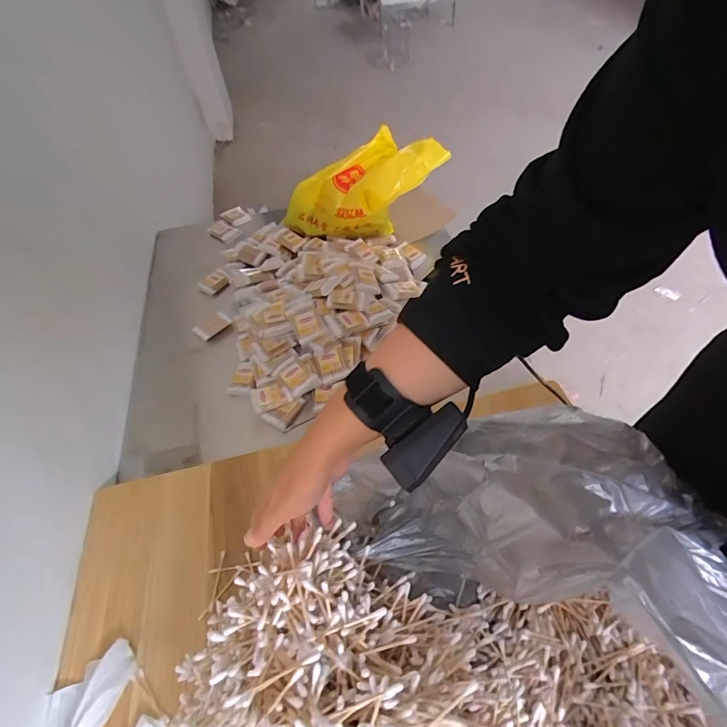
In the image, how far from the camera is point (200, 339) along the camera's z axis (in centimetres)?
91.5

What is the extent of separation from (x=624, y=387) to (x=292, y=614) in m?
1.416

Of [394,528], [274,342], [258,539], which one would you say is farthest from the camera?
[274,342]

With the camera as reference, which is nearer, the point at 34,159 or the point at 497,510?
the point at 497,510

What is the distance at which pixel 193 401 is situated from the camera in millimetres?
816

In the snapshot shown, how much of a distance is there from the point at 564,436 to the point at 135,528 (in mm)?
603

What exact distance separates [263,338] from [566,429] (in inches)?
22.10

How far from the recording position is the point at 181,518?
603mm

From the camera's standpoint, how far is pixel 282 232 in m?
1.099

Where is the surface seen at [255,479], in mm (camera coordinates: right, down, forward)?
(-166, 177, 626)

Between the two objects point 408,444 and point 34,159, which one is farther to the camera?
point 34,159

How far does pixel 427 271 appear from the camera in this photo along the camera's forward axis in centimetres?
102.3

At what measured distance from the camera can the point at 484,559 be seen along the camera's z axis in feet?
1.238

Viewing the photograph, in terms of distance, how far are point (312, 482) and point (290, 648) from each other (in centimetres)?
11.8

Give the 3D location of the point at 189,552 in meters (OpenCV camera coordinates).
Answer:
(-0.244, 0.266, 0.574)

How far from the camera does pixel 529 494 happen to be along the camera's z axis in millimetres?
365

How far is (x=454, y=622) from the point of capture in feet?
1.242

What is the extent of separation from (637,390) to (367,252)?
1.050 metres

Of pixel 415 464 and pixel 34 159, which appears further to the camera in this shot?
pixel 34 159

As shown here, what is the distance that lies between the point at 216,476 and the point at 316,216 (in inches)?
28.11

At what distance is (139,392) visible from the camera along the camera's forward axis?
0.811 m

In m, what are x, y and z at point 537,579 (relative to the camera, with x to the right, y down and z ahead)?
(0.143, 0.178, 0.336)

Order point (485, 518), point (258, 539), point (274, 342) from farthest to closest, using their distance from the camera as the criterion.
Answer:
point (274, 342) → point (485, 518) → point (258, 539)
